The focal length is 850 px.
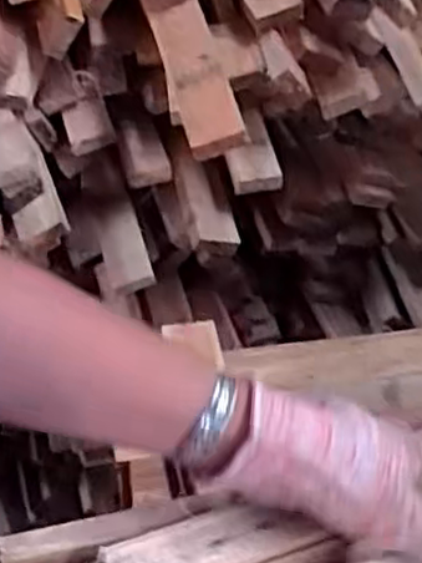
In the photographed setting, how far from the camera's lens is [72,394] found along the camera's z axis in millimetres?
413

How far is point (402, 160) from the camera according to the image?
0.903m

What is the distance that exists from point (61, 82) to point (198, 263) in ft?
0.875

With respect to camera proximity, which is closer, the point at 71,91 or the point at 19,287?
the point at 19,287

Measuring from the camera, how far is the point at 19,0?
2.513 feet

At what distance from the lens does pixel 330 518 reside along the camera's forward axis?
422 mm

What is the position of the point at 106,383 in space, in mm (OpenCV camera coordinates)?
(-51, 50, 411)

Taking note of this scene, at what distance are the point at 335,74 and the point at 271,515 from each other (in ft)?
1.431

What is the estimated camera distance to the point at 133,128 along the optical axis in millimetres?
819

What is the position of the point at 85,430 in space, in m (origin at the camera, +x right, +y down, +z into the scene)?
(-0.064, 0.075, 0.426)

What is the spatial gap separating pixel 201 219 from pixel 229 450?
391 millimetres

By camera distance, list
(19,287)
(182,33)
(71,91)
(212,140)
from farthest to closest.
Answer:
(71,91)
(182,33)
(212,140)
(19,287)

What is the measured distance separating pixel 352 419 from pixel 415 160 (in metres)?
0.567

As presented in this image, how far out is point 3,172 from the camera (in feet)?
2.359

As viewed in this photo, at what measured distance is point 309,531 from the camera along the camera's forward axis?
45.2 cm

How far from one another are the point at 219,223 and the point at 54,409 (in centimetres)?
39.2

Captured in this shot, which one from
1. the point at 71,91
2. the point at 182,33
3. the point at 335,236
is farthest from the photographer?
the point at 335,236

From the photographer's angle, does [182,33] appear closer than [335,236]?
Yes

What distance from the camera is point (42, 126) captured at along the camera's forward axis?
0.802 m

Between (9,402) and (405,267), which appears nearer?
(9,402)

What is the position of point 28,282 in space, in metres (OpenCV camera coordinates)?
(-0.089, 0.000, 0.412)

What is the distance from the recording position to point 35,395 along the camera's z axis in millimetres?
414

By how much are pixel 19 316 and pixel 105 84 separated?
0.453 metres
